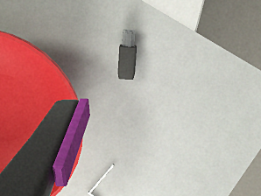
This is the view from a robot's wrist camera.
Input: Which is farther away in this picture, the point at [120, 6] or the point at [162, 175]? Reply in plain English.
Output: The more distant is the point at [162, 175].
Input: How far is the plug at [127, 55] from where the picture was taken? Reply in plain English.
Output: It's roughly 354 millimetres from the lens.
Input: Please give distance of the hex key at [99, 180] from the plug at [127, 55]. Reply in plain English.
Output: Looks like 139 millimetres.
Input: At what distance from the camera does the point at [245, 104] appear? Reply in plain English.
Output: Roughly 382 millimetres.
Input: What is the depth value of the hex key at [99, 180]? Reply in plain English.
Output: The hex key at [99, 180] sits about 407 millimetres away.
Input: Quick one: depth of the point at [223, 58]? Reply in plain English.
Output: Estimated at 367 millimetres.
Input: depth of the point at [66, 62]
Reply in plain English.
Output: 370 millimetres from the camera.
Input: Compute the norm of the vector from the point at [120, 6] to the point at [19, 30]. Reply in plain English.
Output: Close to 97 millimetres.
